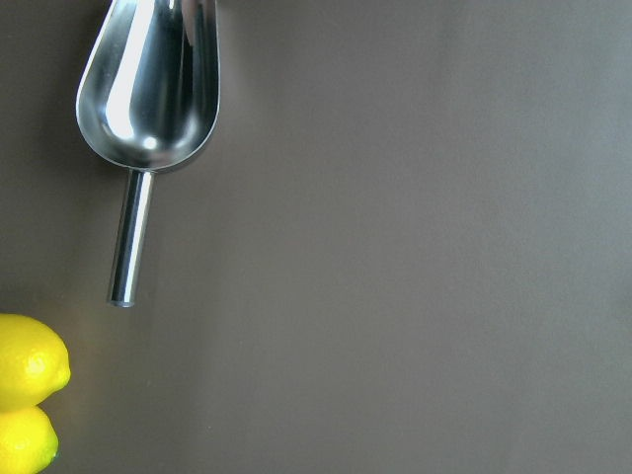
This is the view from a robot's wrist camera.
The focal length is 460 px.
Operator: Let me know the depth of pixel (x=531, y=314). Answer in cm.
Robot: Around 38.3 centimetres.
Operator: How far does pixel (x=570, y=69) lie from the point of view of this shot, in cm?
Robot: Around 36.5 centimetres.
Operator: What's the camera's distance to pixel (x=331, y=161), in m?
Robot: Around 0.367 metres.
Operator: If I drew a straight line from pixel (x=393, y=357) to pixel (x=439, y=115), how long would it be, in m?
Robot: Around 0.203 metres.
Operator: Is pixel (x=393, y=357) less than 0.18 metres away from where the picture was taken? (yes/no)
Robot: No.
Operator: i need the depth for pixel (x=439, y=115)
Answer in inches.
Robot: Around 14.4 inches.
